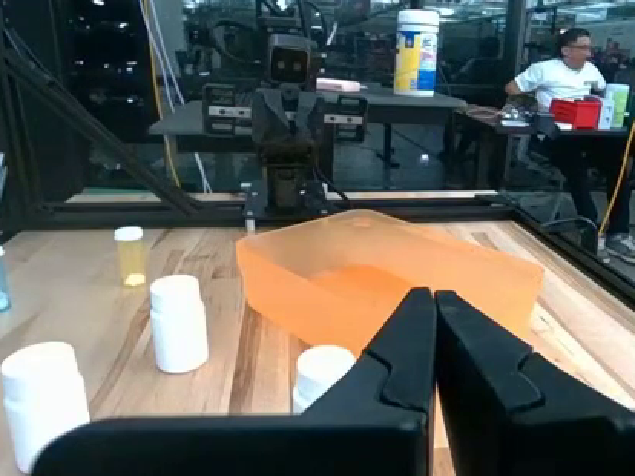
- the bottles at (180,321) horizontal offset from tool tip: Left 18.0 centimetres
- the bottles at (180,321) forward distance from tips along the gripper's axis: 24.4 centimetres
